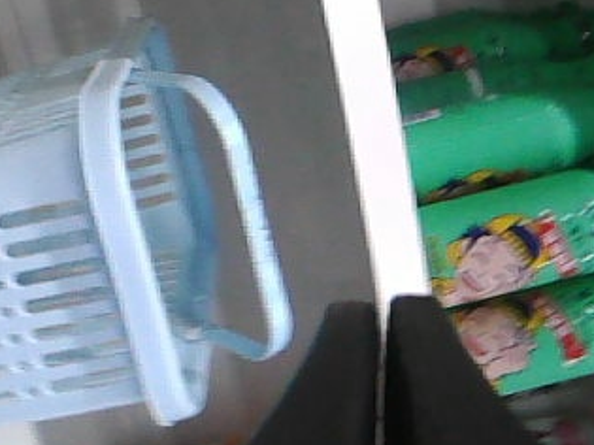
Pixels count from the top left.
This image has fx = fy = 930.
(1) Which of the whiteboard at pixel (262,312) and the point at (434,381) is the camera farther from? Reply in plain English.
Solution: There isn't a whiteboard in this view.
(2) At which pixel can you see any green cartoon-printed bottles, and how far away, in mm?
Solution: (553,187), 569 mm
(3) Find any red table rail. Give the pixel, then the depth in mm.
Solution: This photo doesn't show any red table rail.
